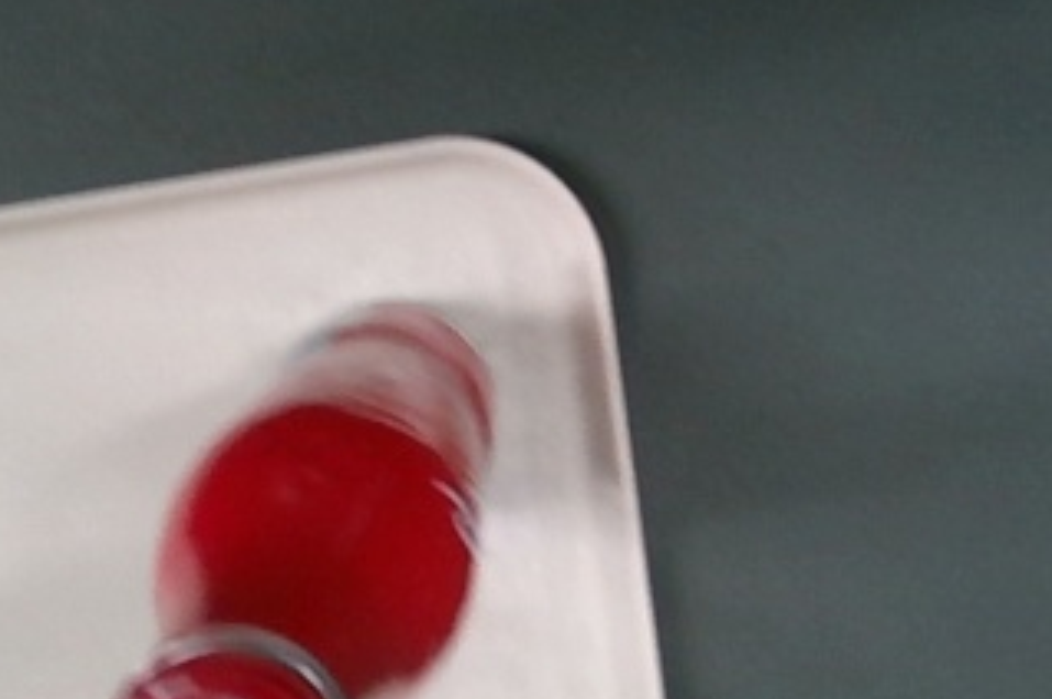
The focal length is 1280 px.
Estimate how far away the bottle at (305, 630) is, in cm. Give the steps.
Actual size: about 4.2 cm
Edges: (162, 546), (398, 685)
Size in the image = sqrt((398 - 162)^2 + (685 - 546)^2) = 274 px
Distance = focal length * actual size / size in the image = 1280 * 4.2 / 274 = 19.6 cm
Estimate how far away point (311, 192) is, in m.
0.30
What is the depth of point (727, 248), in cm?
29.9
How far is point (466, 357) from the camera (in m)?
0.30
